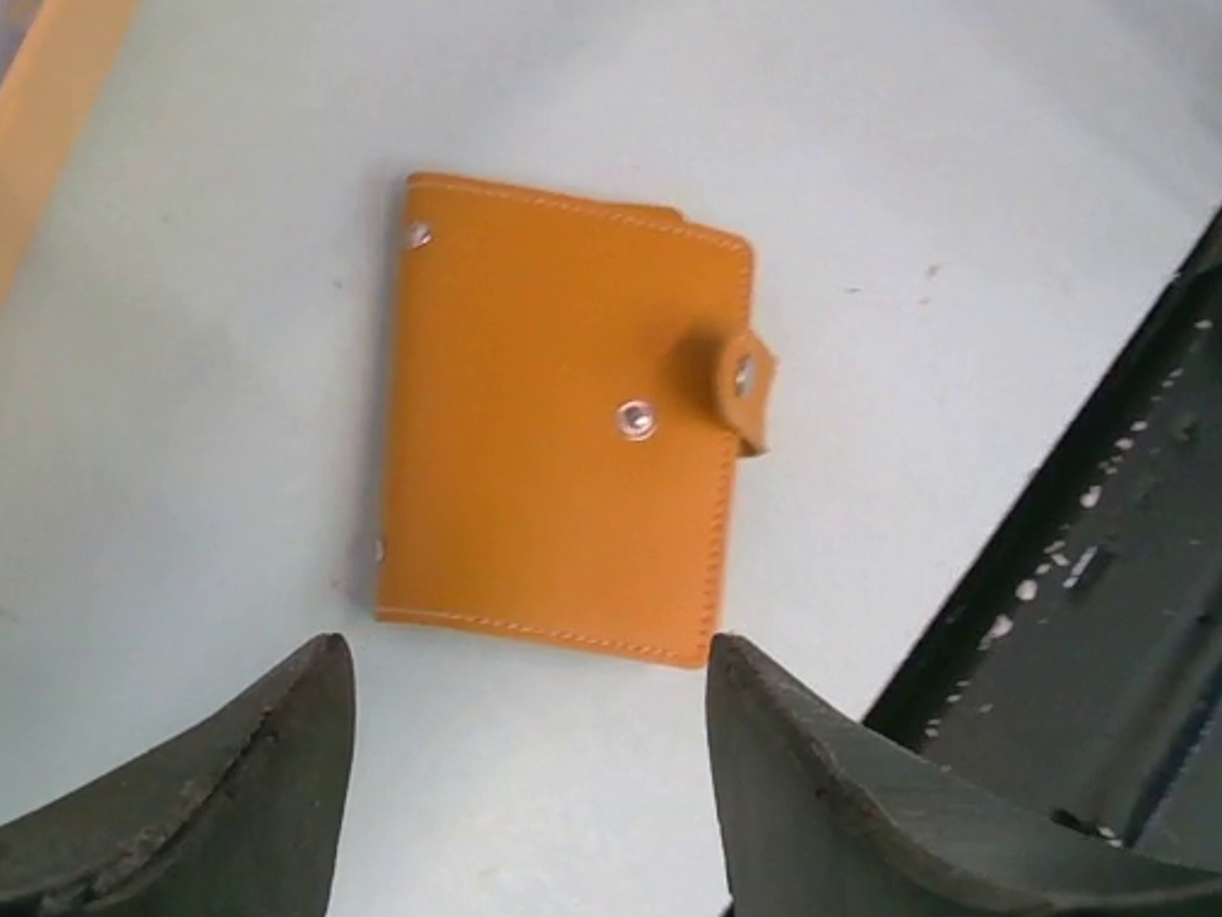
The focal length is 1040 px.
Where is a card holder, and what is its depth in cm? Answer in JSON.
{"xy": [580, 352], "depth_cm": 23.1}
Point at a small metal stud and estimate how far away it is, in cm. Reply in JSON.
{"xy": [636, 412], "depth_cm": 23.0}
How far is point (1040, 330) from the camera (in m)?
0.280
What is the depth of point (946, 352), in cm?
27.3
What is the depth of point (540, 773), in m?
0.234
